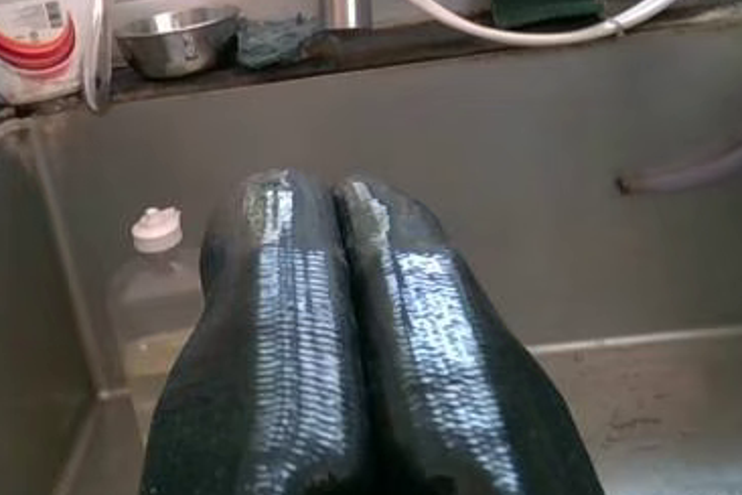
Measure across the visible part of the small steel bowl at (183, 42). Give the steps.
Real size ≈ 7.3 cm
Edges: (124, 52), (236, 34)
Size in the image = √((236 − 124)² + (52 − 34)²) = 113 px
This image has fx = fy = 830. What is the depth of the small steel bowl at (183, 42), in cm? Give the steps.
Depth = focal length × real size / size in the image = 830 × 7.3 / 113 = 53.6 cm
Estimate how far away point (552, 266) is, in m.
0.543
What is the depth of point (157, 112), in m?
0.523
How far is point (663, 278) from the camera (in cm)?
54.1
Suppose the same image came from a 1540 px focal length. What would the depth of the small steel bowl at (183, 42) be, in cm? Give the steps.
Depth = focal length × real size / size in the image = 1540 × 7.3 / 113 = 99.5 cm
